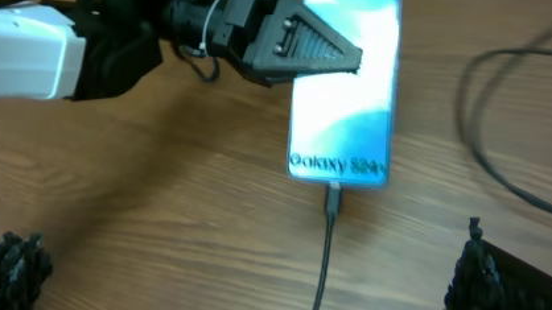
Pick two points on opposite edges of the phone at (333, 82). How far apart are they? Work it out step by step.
Real span ~ 7.5 cm
Edges: (294, 79), (396, 87)
Span in pixels = sqrt((396 - 294)**2 + (87 - 79)**2) = 102 px
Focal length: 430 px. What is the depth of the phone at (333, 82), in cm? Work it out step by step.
Depth = focal length * real span / span in pixels = 430 * 7.5 / 102 = 31.6 cm
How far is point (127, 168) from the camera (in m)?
0.539
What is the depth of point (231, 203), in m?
0.485
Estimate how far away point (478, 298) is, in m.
0.086
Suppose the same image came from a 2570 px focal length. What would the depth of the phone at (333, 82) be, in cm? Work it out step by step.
Depth = focal length * real span / span in pixels = 2570 * 7.5 / 102 = 189.0 cm
